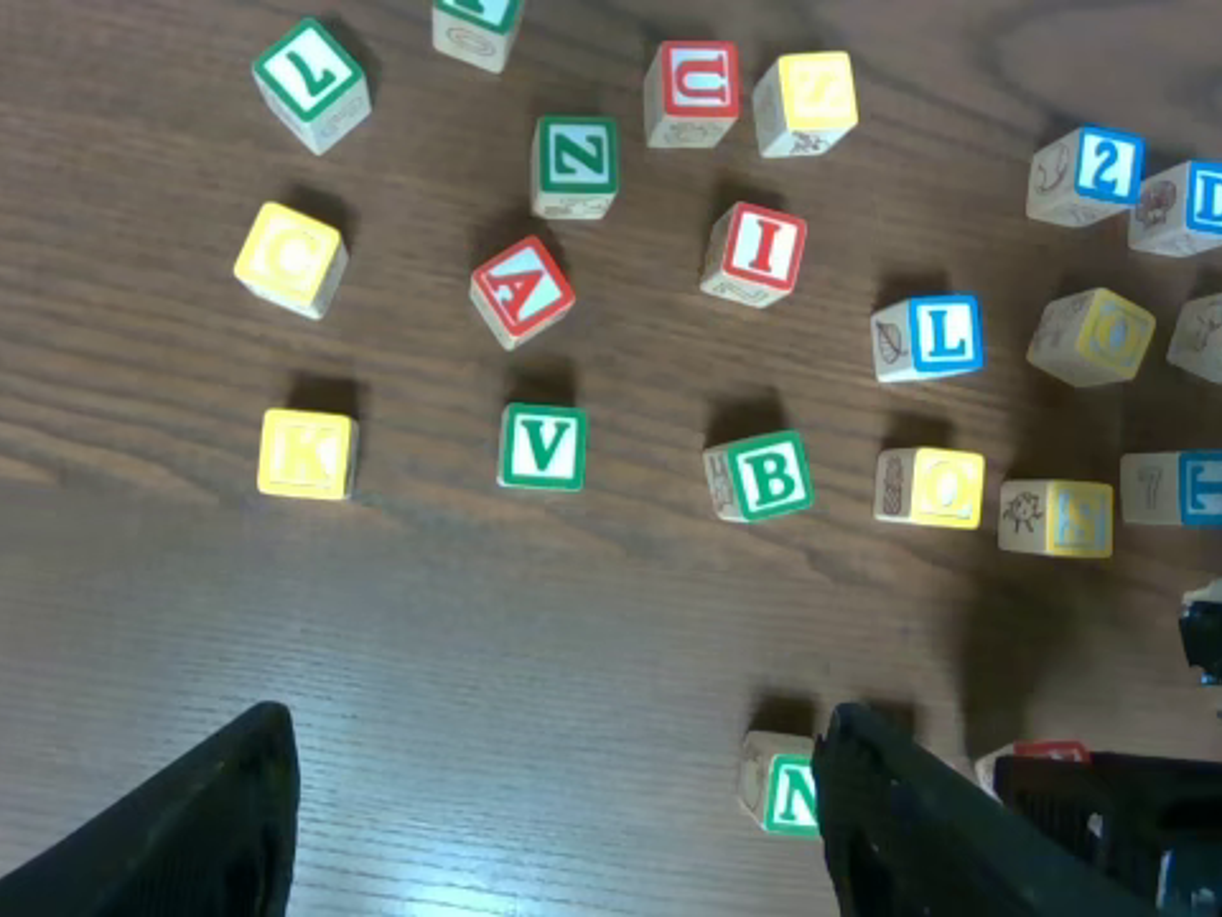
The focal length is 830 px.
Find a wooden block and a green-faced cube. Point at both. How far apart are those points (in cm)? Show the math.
Wooden block: pixel (309, 75), depth ≈ 30.0 cm
Green-faced cube: pixel (576, 141), depth ≈ 31.2 cm
Gap in the image plane ≈ 10.0 cm
Depth gap = 31.2 - 30.0 = 1.2 cm
Straight-line distance = √(gap in the image plane² + depth gap²) = √(10.0² + 1.2²) = 10.1 cm
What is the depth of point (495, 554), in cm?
33.3
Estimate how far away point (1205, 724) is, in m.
0.370
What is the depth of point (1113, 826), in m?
0.237
